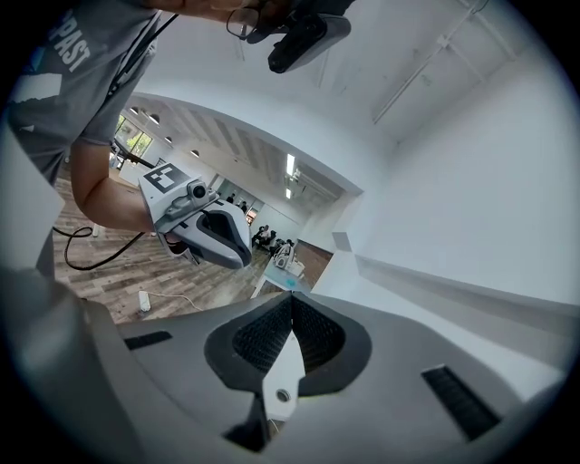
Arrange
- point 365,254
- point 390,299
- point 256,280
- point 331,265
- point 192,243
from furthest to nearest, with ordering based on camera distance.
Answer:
point 256,280, point 331,265, point 365,254, point 390,299, point 192,243

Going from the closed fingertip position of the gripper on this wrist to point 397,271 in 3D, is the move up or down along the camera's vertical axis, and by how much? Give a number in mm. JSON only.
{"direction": "down", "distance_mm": 255}

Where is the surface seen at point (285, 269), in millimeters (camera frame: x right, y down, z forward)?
(-97, 712, 2240)

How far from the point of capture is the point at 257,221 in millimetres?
5103

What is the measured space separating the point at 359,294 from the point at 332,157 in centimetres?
137.3

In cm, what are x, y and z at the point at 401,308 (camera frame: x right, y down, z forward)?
(65.9, 48.6, 61.1)

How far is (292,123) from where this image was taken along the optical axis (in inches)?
51.89

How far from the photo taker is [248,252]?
6.36 inches

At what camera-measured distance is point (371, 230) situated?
1.165 m

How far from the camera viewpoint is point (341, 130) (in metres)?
1.332

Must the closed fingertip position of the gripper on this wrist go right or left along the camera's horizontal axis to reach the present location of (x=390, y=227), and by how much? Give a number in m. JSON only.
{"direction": "right", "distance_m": 0.772}

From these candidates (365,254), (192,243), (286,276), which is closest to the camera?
(192,243)

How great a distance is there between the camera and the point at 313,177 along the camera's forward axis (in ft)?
10.297

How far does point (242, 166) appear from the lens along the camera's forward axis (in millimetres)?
4901

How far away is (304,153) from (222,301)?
7.323 feet

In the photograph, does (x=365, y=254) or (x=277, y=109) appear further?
(x=277, y=109)

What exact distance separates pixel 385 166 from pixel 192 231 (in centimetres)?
187.1

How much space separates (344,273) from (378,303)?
450 mm

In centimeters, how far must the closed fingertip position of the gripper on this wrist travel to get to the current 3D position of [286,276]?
205.0

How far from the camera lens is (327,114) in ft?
4.361

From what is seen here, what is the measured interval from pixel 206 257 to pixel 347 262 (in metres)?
1.312

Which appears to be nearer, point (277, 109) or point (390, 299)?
point (390, 299)

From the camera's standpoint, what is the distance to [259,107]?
4.307 feet

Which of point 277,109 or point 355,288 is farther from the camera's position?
point 277,109

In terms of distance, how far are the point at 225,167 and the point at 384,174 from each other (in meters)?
5.379

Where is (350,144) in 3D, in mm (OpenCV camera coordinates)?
(673, -939, 1334)

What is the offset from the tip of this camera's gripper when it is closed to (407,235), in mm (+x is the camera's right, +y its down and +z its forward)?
(743, -4, 601)
